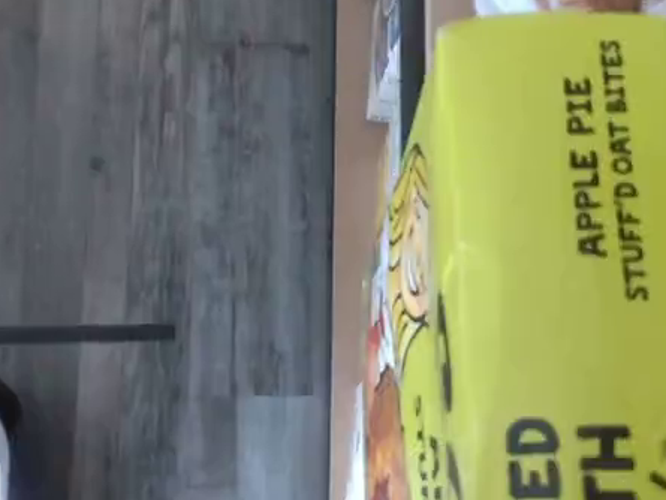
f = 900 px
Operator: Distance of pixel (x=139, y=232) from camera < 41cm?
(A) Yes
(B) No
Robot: B
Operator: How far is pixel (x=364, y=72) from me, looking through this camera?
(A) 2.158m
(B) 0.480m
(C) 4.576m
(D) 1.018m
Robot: D
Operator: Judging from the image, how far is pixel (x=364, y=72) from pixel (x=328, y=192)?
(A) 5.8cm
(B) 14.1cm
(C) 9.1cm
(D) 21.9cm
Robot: B
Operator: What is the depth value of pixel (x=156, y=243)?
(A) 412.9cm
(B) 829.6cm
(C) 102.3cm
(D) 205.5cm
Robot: C
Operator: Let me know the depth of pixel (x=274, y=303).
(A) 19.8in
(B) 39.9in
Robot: B
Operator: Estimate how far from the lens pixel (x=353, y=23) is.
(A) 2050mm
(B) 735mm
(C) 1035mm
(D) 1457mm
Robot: C
